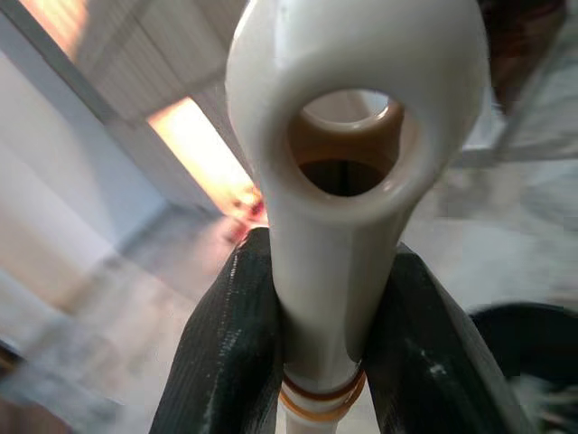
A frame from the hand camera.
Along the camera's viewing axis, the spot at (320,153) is 0.063m out.
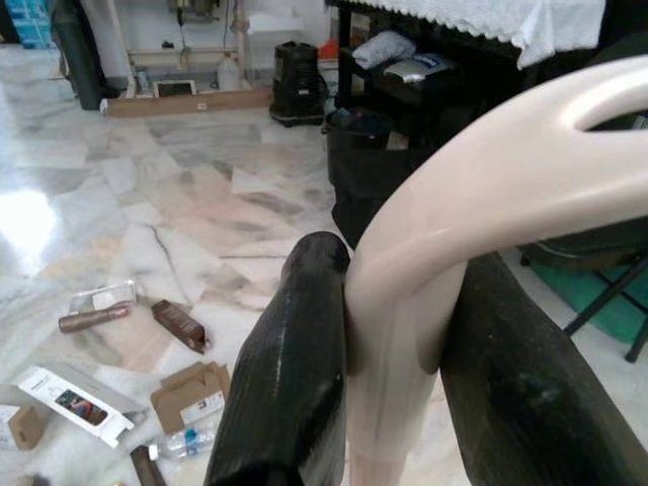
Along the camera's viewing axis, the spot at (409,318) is 0.068m out.
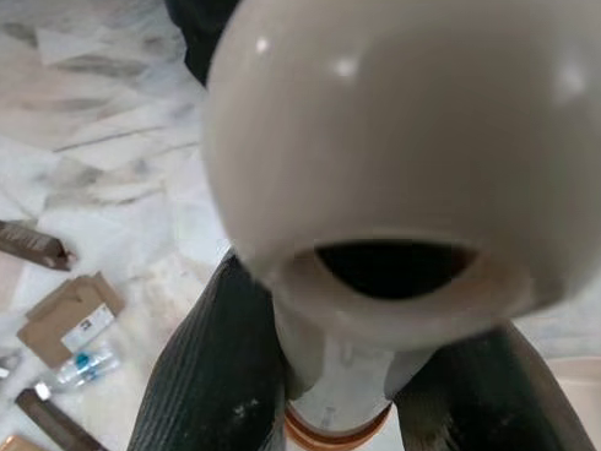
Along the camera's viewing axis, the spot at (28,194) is 1.092m out.
